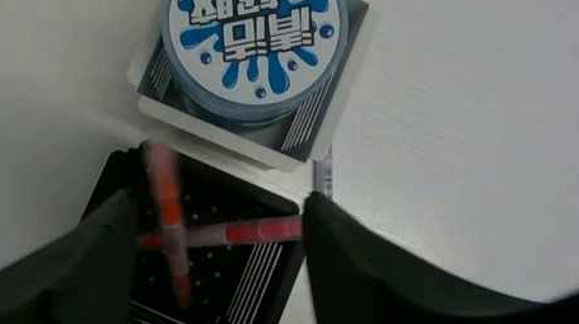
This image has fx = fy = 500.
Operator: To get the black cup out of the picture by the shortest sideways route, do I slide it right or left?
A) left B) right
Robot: A)
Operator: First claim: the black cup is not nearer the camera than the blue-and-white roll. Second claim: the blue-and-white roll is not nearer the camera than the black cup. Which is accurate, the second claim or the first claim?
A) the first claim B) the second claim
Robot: A)
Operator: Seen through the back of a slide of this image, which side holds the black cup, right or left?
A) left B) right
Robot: B)
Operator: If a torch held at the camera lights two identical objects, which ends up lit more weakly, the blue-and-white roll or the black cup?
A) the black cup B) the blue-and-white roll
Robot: A)
